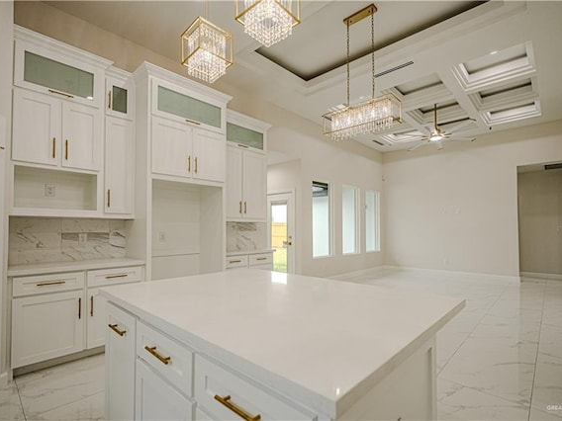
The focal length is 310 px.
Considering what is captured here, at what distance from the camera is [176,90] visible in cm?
350

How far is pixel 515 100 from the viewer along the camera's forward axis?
5.38 meters

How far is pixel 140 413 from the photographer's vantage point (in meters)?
1.40

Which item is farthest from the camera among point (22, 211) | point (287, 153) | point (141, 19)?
point (287, 153)

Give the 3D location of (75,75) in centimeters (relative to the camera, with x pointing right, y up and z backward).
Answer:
(-195, 128, -300)

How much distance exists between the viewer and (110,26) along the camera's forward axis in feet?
11.4

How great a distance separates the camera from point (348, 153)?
7.38 metres

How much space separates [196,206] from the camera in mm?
4262

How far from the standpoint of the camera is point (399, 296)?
1.50 metres

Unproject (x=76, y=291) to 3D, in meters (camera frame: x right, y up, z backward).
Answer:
(-1.82, -0.72, -2.81)

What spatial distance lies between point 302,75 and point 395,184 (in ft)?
15.9

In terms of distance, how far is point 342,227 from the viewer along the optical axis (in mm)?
7254

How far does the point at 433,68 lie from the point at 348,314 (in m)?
4.20

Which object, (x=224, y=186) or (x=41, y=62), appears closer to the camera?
(x=41, y=62)

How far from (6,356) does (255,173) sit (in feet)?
10.7

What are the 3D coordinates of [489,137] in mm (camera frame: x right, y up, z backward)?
(4755, 1657, -7013)

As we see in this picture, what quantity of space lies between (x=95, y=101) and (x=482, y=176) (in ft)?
25.0

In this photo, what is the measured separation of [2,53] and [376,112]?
130 inches

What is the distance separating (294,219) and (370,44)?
3.21 meters

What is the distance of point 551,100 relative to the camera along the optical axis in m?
5.23

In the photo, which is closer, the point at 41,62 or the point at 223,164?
the point at 41,62

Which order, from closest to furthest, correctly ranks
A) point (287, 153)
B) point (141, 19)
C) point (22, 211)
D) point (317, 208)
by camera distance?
1. point (22, 211)
2. point (141, 19)
3. point (287, 153)
4. point (317, 208)

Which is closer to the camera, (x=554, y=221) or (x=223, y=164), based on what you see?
(x=223, y=164)
